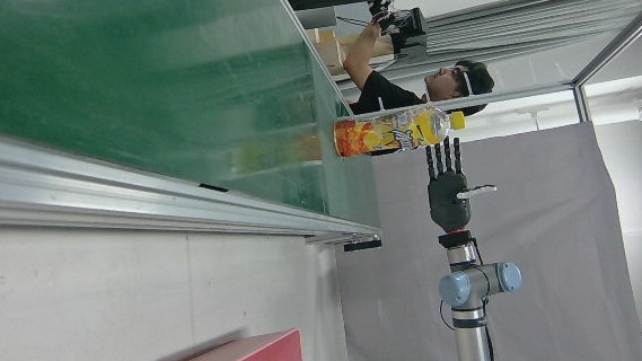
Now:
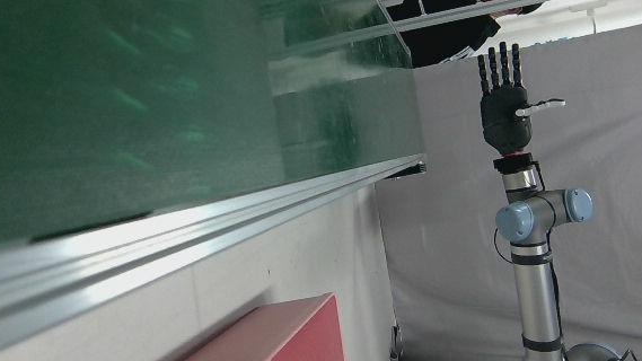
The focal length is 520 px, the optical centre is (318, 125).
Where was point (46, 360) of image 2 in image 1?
[102, 331]
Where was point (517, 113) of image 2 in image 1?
[458, 196]
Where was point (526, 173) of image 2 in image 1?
[466, 248]
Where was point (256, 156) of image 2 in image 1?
[266, 180]
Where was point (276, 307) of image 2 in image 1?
[251, 338]
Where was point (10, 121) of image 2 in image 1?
[201, 138]
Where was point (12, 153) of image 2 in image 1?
[201, 150]
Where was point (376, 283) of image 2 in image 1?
[334, 352]
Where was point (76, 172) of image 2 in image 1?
[213, 162]
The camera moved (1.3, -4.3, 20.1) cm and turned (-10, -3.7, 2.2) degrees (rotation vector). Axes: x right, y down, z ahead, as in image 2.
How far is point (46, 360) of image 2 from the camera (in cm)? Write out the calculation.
Match in image 1: (102, 331)
Lens distortion: small
With the camera's turn undone = (102, 331) rotated by (10, 3.7, -2.2) degrees = (156, 235)
Shift in y = 235 - 360 = -125 px
Pixels from centre = 235 - 125 = 110 px
Depth = (focal length * move down - pixels from centre * move ahead) / shift = (520 * (-4.3) - 110 * 20.1) / (-125) = (-2236 - 2211) / (-125) = -4447 / (-125) = 35.6 cm
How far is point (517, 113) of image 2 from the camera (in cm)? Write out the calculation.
Match in image 1: (458, 196)
Lens distortion: small
With the camera's turn undone = (458, 196) rotated by (10, 3.7, -2.2) degrees = (494, 99)
Shift in x = 494 - 517 = -23 px
Pixels from centre = 494 - 318 = 176 px
Depth = (focal length * move right - pixels from centre * move ahead) / shift = (520 * 1.3 - 176 * 20.1) / (-23) = (676 - 3537.6) / (-23) = -2861.6 / (-23) = 124.4 cm
